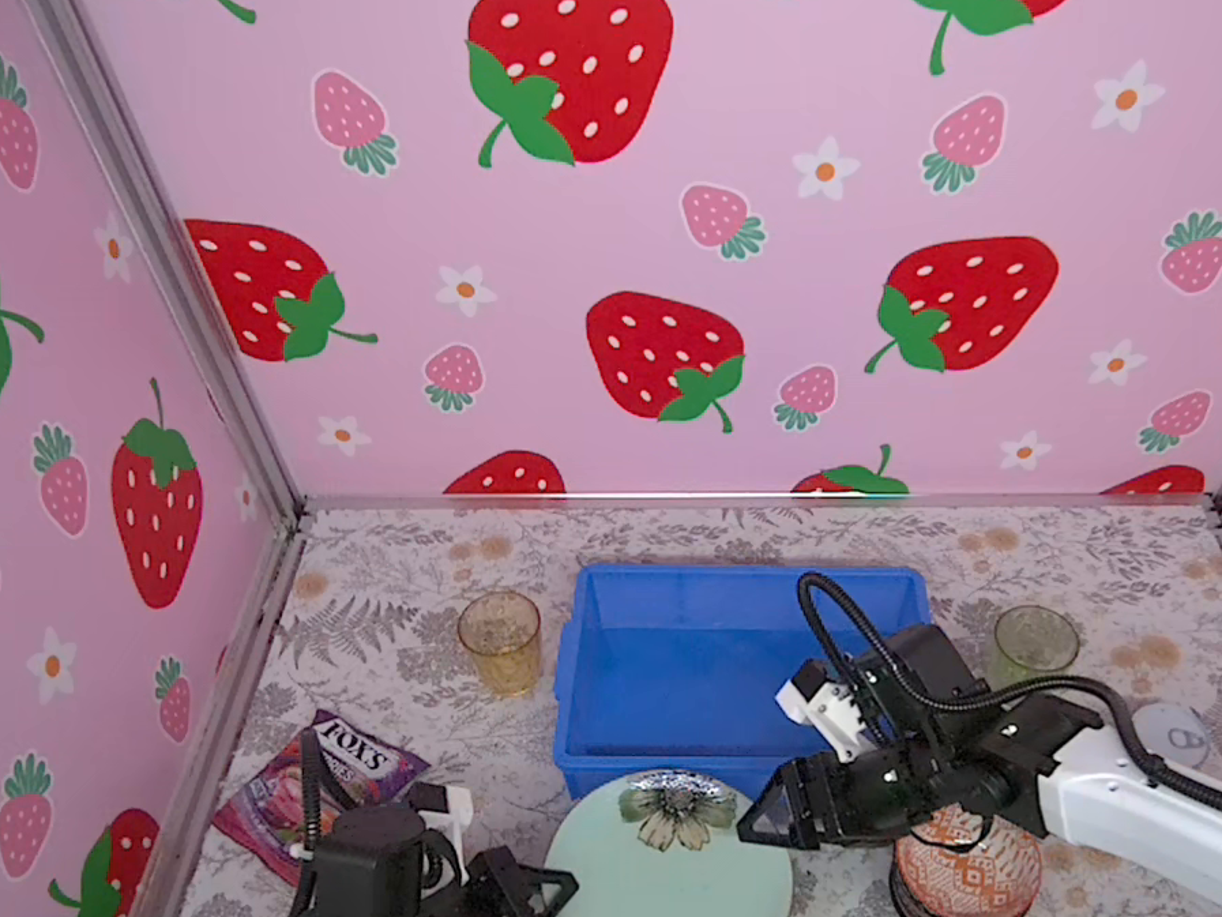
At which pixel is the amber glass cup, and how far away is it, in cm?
(503, 647), 97.7 cm
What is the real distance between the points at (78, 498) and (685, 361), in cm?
61.3
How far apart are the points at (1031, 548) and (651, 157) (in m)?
0.62
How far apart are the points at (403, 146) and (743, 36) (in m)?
0.33
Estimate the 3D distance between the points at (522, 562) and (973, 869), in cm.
62.3
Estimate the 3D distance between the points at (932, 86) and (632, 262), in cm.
33.3
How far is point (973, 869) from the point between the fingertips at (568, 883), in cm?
34.5
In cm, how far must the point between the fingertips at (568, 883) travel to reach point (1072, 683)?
41.2
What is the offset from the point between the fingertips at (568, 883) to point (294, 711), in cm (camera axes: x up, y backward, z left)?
10.5, -26.5, 32.7
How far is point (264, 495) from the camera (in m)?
1.23
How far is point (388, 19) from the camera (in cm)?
85.6
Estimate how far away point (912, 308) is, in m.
1.08
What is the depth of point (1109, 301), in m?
1.08
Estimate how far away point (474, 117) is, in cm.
91.8
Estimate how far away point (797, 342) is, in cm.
110.8
